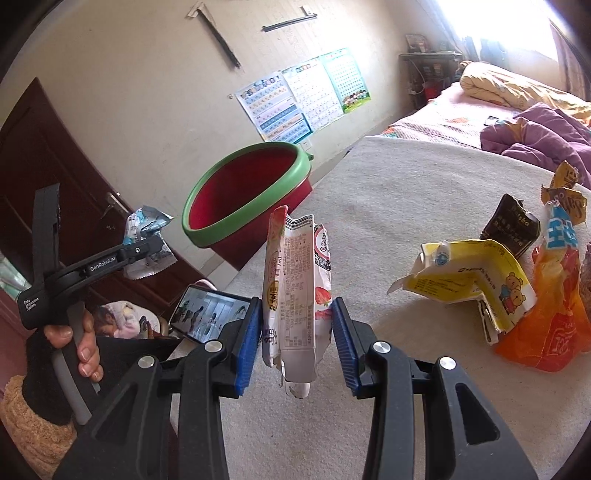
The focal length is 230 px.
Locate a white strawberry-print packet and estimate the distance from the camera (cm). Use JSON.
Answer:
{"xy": [296, 281], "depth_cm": 11.3}

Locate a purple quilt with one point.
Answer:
(536,133)

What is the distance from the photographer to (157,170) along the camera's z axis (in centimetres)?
119.6

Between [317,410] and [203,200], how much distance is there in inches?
16.41

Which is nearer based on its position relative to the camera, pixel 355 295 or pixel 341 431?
pixel 341 431

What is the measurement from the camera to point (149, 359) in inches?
2.48

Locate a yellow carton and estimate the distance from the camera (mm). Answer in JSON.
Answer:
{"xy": [469, 281], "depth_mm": 133}

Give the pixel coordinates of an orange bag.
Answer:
(554,314)

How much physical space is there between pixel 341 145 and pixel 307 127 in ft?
1.305

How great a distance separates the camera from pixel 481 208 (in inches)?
7.21

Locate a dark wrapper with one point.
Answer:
(513, 229)

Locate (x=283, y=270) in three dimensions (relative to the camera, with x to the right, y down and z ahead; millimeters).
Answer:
(-7, 11, 118)

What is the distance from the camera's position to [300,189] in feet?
1.054

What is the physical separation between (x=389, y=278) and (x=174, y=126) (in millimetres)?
1490

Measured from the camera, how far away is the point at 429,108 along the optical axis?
1.022 meters

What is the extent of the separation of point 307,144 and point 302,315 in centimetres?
179.5

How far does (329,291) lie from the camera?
4.55 inches

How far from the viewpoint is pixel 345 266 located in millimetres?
223

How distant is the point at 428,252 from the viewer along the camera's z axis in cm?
13.7

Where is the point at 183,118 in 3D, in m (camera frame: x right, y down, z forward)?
(-0.711, -0.822, 1.130)

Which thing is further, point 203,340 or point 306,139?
point 306,139

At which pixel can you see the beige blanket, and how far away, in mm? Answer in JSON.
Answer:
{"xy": [388, 207], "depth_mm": 246}
